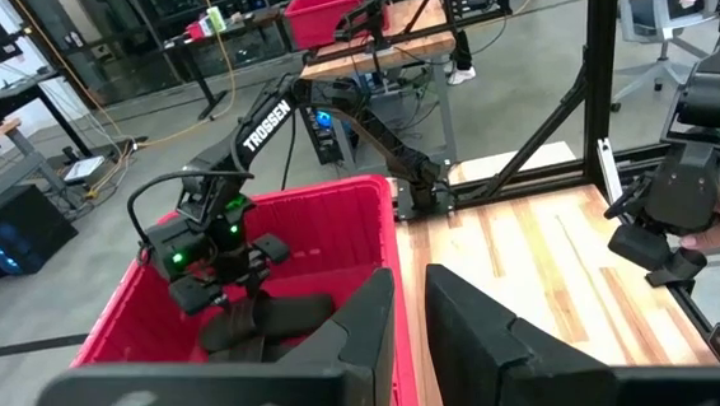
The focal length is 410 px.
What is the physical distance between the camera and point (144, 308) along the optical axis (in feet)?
2.187

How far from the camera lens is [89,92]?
5210mm

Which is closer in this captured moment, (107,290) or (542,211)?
(542,211)

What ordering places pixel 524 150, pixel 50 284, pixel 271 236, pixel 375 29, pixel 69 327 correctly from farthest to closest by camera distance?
1. pixel 50 284
2. pixel 69 327
3. pixel 375 29
4. pixel 524 150
5. pixel 271 236

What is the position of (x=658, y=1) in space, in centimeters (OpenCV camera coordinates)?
(161.0, -108.4, 216.7)

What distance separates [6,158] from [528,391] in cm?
445.4

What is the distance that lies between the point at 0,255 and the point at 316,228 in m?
3.088

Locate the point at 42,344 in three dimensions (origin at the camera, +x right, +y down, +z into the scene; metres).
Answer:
(-1.747, 0.779, 2.290)

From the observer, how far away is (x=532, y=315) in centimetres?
66.2

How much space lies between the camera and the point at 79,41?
5.122m

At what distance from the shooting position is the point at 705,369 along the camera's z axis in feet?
0.112

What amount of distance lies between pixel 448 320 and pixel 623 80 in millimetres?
3369

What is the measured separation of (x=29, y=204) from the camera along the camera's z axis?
2933mm

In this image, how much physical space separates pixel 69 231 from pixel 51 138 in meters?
2.144

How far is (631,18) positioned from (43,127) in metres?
5.575

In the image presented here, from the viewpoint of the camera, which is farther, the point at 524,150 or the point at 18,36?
the point at 18,36

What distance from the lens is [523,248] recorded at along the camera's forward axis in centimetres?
78.0

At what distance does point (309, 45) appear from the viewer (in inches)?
89.92

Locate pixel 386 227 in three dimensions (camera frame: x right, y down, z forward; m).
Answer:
(0.041, 0.037, 0.629)

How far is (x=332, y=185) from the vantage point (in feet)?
2.469

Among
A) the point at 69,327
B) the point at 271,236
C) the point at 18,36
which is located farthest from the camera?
the point at 18,36

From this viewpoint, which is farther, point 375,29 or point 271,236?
point 375,29

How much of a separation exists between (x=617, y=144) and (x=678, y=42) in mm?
1379
